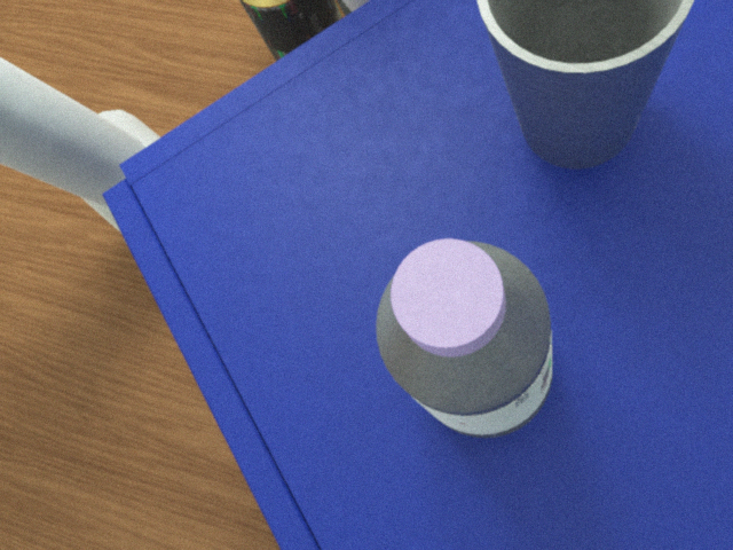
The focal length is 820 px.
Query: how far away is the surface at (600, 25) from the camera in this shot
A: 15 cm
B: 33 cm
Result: B
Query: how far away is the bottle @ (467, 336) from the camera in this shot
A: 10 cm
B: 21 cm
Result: B
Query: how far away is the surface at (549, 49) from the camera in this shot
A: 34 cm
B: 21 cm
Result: A
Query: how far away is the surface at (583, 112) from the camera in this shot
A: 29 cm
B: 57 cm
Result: A
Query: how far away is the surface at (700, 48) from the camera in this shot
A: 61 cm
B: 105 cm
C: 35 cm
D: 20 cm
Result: C
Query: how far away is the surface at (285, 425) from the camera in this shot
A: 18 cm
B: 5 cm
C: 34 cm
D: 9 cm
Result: C
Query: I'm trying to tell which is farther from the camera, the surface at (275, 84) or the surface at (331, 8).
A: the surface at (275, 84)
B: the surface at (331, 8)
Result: B
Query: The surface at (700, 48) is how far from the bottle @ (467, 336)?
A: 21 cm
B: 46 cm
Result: A
